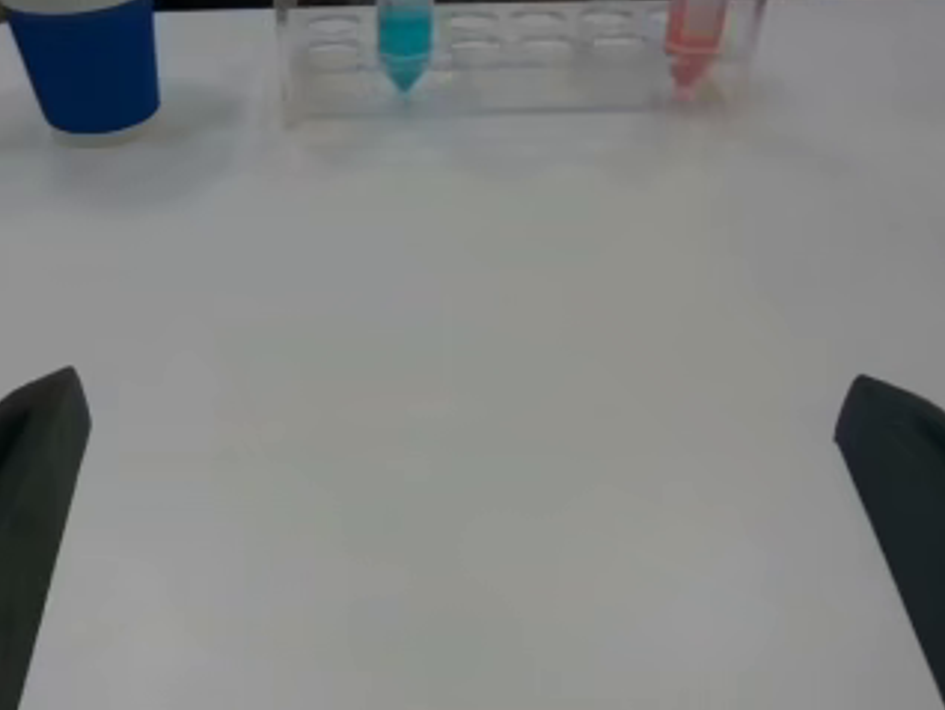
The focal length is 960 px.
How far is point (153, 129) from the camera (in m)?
0.49
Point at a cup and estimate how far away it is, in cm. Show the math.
Pixel: (102, 31)
Edge pixels: (12, 30), (151, 22)
Apparent size = √((151 - 12)² + (30 - 22)²) = 139 px
Actual size ≈ 6.4 cm
Depth = focal length × actual size / apparent size = 960 × 6.4 / 139 = 44.2 cm
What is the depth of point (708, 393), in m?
0.34
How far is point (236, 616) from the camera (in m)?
0.27
